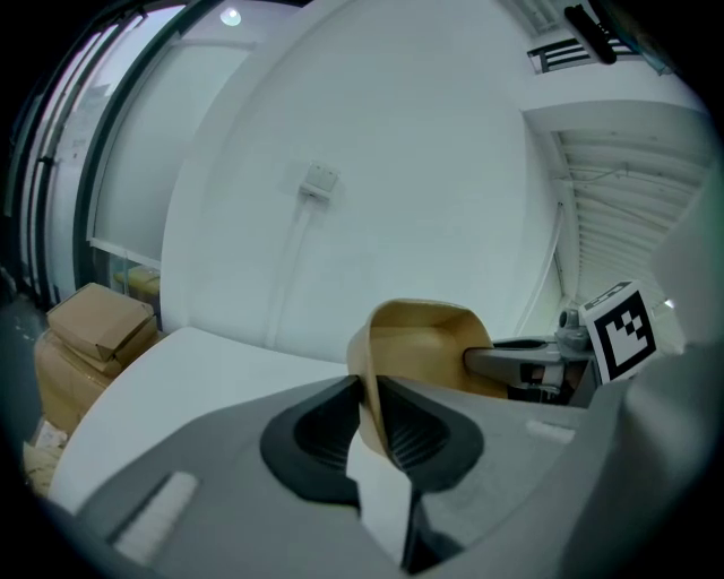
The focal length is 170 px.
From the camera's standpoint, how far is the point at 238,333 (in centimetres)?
44.4

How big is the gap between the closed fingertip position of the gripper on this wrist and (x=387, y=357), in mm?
34

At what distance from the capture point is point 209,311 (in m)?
0.393

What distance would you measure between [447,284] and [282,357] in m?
0.667

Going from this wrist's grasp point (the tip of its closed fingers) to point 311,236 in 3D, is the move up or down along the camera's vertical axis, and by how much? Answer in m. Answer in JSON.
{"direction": "up", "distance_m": 0.205}

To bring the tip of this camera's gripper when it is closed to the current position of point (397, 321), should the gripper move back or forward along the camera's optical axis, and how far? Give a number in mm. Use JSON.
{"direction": "forward", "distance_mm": 42}

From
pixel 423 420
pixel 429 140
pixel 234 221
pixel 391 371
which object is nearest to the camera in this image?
pixel 423 420

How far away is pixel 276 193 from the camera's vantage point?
0.369 m

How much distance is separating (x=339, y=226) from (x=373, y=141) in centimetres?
27.0

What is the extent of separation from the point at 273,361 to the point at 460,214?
0.817 meters

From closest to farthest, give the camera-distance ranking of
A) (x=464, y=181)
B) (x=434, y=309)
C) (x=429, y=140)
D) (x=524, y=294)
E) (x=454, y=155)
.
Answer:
(x=434, y=309) → (x=429, y=140) → (x=454, y=155) → (x=464, y=181) → (x=524, y=294)

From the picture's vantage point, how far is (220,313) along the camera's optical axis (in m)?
0.407

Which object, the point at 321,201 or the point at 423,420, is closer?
the point at 423,420

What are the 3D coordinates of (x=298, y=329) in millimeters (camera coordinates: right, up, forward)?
(-210, -118, 513)

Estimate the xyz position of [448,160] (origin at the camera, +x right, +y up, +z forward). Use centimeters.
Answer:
(29.6, 46.9, 47.8)

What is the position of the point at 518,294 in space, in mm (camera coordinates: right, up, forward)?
(1143, -16, 1016)

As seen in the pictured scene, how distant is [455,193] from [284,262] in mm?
630

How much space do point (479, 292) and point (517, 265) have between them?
442 millimetres

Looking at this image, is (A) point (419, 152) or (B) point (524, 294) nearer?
(A) point (419, 152)

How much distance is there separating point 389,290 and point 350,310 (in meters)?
0.152

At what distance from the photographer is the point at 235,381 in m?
0.311

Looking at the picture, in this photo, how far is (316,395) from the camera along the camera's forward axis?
0.248ft

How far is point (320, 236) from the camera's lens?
449mm

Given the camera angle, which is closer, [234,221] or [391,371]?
[391,371]

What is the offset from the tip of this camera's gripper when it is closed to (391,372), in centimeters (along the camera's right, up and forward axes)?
(1.6, -1.6, 2.9)

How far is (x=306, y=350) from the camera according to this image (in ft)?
1.786

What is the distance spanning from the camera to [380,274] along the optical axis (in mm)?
549
